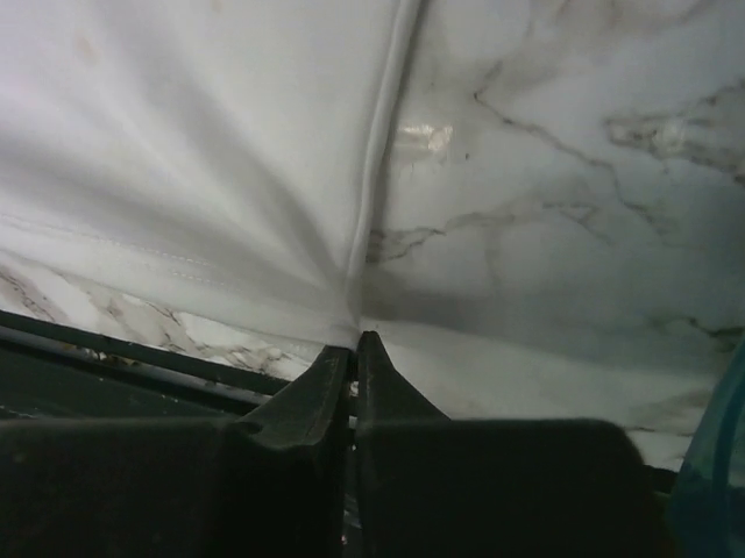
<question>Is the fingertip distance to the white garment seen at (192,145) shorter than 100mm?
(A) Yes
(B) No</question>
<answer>(A)</answer>
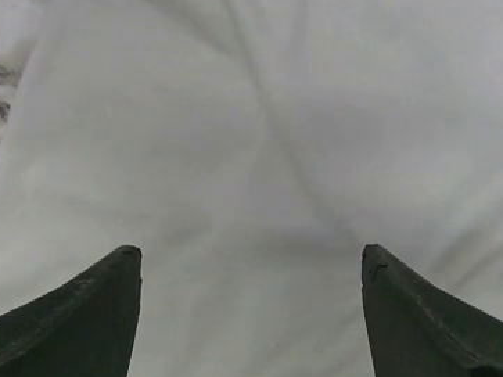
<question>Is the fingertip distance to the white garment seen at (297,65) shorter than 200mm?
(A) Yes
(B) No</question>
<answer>(A)</answer>
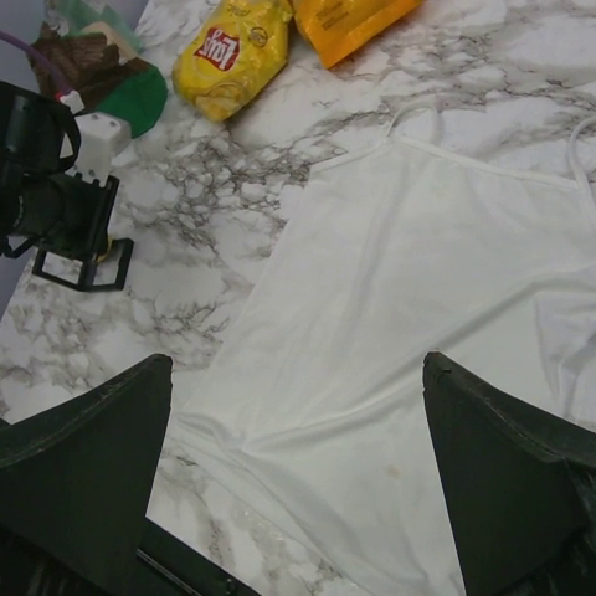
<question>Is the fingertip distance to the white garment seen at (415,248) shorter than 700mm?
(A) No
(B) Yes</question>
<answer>(B)</answer>
